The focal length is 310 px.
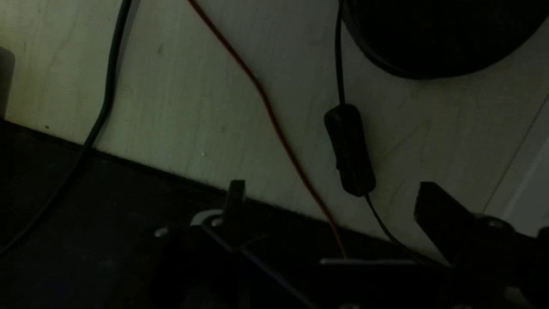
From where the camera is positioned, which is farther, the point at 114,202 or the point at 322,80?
the point at 114,202

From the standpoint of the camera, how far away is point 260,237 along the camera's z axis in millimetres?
99

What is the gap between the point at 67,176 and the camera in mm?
205

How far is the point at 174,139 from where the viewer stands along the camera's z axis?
0.203 m

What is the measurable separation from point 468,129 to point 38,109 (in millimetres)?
275

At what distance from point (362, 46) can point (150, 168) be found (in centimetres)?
15.3

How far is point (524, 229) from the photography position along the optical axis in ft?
0.734

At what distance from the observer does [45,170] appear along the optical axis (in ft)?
0.677

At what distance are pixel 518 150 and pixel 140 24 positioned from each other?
0.836 ft

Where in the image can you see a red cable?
[269, 111]

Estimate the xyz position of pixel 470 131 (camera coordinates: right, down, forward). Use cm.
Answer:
(12.9, -1.7, 20.8)

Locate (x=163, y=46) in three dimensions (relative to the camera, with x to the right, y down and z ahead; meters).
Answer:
(-0.066, -0.065, 0.185)

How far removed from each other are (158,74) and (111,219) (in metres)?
0.106

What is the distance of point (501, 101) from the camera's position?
0.664ft

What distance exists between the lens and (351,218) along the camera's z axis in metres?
0.225

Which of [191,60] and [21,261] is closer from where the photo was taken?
[191,60]

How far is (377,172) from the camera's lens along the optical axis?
215 mm

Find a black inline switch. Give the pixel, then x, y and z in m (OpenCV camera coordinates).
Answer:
(350,149), at (0.046, -0.004, 0.191)
